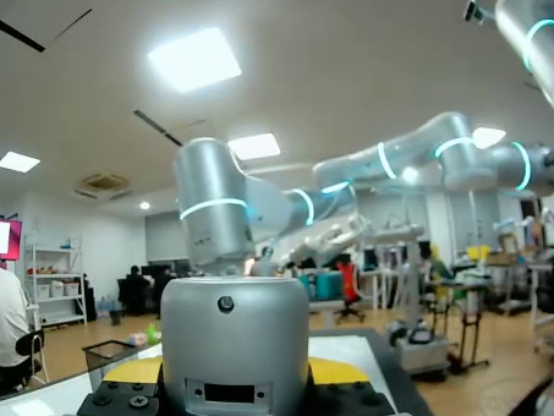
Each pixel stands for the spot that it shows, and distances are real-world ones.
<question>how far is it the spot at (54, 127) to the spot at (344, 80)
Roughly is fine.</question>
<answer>roughly 3.1 metres</answer>
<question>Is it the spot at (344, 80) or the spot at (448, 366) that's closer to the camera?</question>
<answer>The spot at (448, 366), I think.</answer>
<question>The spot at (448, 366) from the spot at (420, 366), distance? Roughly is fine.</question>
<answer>It's about 0.3 metres.</answer>
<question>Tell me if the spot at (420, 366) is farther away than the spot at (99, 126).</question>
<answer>no</answer>
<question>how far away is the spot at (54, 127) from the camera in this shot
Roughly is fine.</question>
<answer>2.0 metres, roughly.</answer>
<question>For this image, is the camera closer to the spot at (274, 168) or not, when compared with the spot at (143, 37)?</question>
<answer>no</answer>
